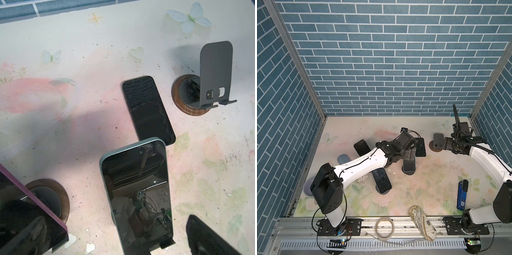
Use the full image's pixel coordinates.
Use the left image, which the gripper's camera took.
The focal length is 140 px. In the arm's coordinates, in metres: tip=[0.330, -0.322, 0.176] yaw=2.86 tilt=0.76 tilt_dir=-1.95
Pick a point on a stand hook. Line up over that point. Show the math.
Stand hook: pixel (166, 244)
Going straight down, the gripper lands at: (108, 207)
Error right in the image ≈ 0.082 m
Error up in the image ≈ -0.050 m
Image right, in the arm's axes = (cos(yaw), sin(yaw)) = (cos(2.86), sin(2.86)) = (-0.961, 0.278)
Image up, in the arm's axes = (-sin(yaw), cos(yaw)) = (-0.278, -0.961)
Move = error right × image right + error up × image up = 0.082 × (-0.961, 0.278) + (-0.050) × (-0.278, -0.961) = (-0.065, 0.071) m
New position = tip + move = (0.330, -0.322) + (-0.065, 0.071) = (0.265, -0.251) m
Length of the move = √((-0.065)² + 0.071²) = 0.096 m
Lined up already (within 0.02 m)? 0.096 ≥ 0.02, so no
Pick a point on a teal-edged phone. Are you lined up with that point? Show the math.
Teal-edged phone: pixel (137, 194)
Going straight down, the gripper lands at: (108, 207)
Error right in the image ≈ 0.031 m
Error up in the image ≈ 0.012 m
Image right, in the arm's axes = (cos(yaw), sin(yaw)) = (cos(2.86), sin(2.86)) = (-0.961, 0.278)
Image up, in the arm's axes = (-sin(yaw), cos(yaw)) = (-0.278, -0.961)
Move = error right × image right + error up × image up = 0.031 × (-0.961, 0.278) + 0.012 × (-0.278, -0.961) = (-0.033, -0.003) m
New position = tip + move = (0.330, -0.322) + (-0.033, -0.003) = (0.297, -0.325) m
Length of the move = √((-0.033)² + (-0.003)²) = 0.033 m
Lined up (within 0.02 m)? 0.033 ≥ 0.02, so no
